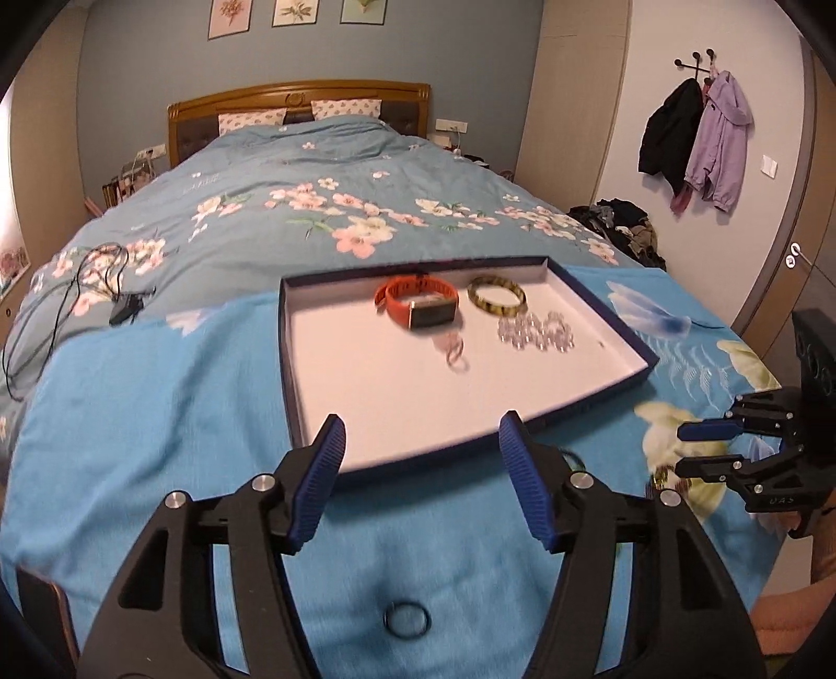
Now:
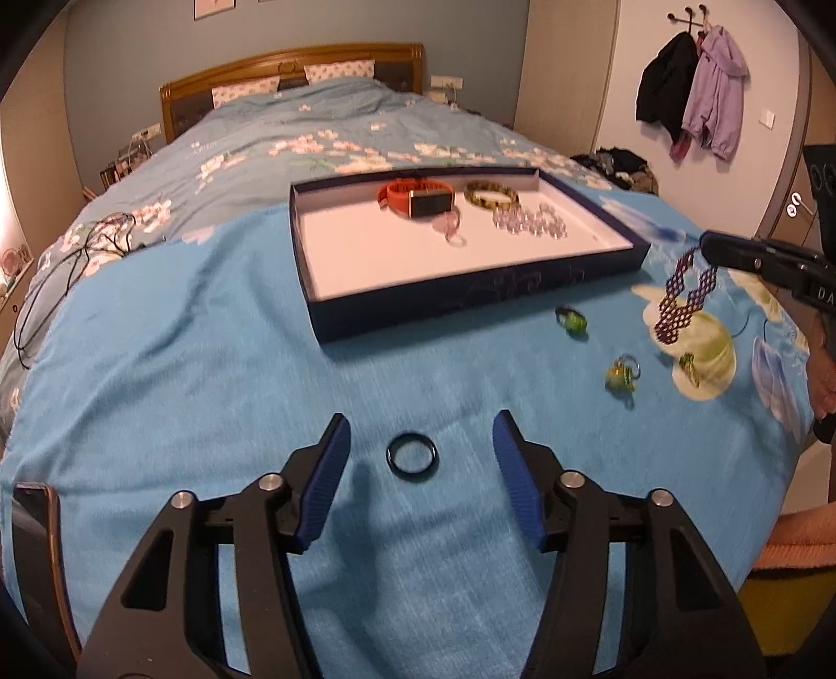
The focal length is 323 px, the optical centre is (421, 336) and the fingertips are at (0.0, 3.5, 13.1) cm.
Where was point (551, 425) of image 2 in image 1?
[537, 585]
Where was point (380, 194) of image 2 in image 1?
[377, 295]
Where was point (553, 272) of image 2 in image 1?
[557, 415]
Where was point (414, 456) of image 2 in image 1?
[408, 619]
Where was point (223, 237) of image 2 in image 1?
[209, 335]
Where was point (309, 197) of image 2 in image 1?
[301, 293]
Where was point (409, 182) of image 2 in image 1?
[410, 279]
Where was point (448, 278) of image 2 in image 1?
[447, 449]
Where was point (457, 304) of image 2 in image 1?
[456, 461]
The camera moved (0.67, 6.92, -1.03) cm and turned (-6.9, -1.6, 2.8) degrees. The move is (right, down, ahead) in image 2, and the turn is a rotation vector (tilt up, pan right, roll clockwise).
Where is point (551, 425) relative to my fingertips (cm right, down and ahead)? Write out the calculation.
Match in image 1: (537, 585)
Lens distortion: too large to triangulate
Depth by eye ≈ 15.0 cm
Right of the camera ≈ 6.6 cm
Down from the camera ≈ 4.5 cm
From the fingertips = (right, down, depth) - fingertips = (6.6, 4.5, 15.0) - (0.0, 3.5, 13.1) = (6.6, 1.0, 1.9) cm
Would closing now pinch that exact spot? no
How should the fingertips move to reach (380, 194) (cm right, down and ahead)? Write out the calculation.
Match in image 1: (377, 295)
Lens distortion: too large to triangulate
Depth by eye ≈ 28.6 cm
Right of the camera ≈ -4.0 cm
Down from the camera ≈ -13.6 cm
From the fingertips = (right, down, depth) - fingertips = (-4.0, -13.6, 28.6) - (0.0, 3.5, 13.1) = (-4.0, -17.1, 15.5) cm
Would closing now pinch that exact spot? no
